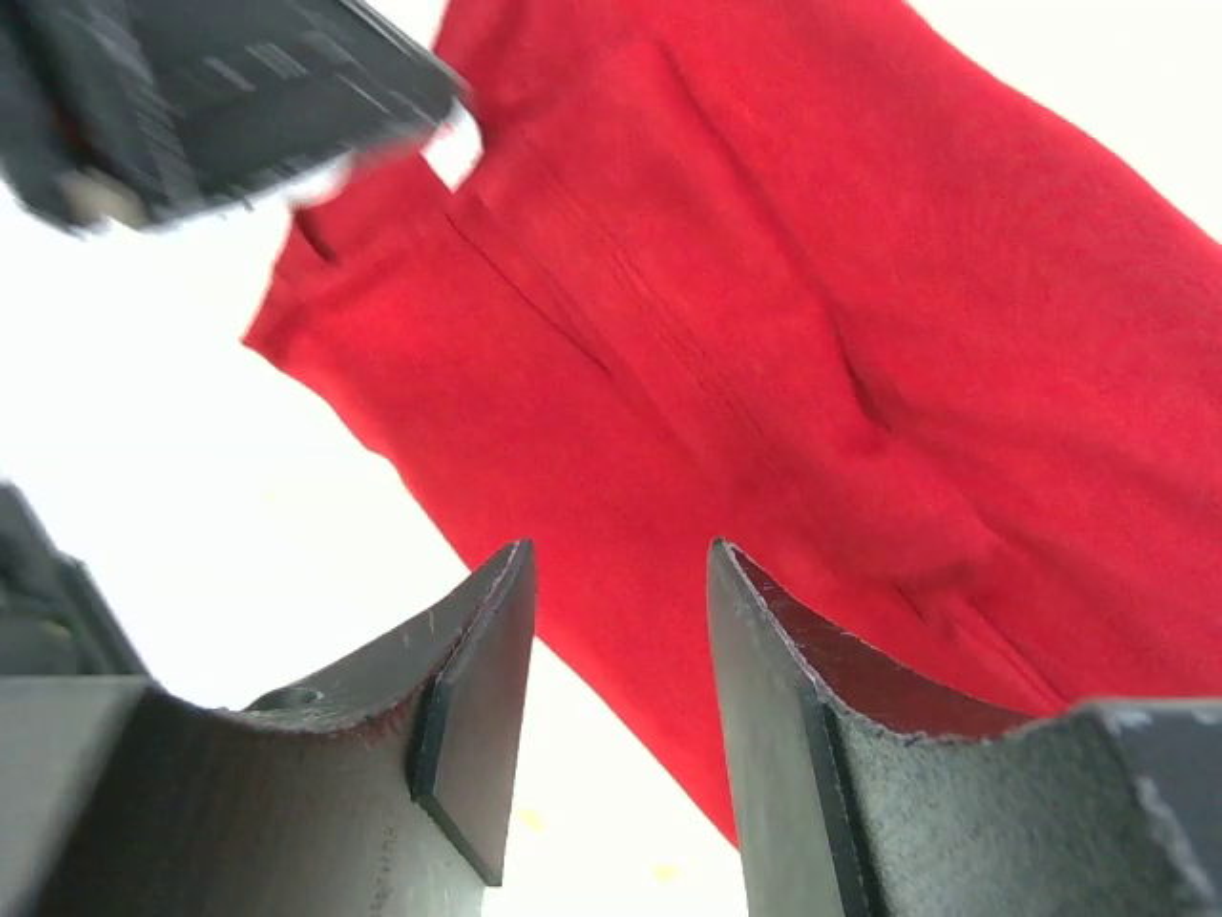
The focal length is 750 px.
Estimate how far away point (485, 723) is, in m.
0.097
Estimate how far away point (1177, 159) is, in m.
0.199
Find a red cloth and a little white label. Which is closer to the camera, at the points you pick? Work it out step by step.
Red cloth: at (770, 281), depth ≈ 23.8 cm
Little white label: at (451, 151), depth ≈ 28.1 cm
Comparison: 23.8 < 28.1
Closer: red cloth
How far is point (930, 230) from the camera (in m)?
0.216
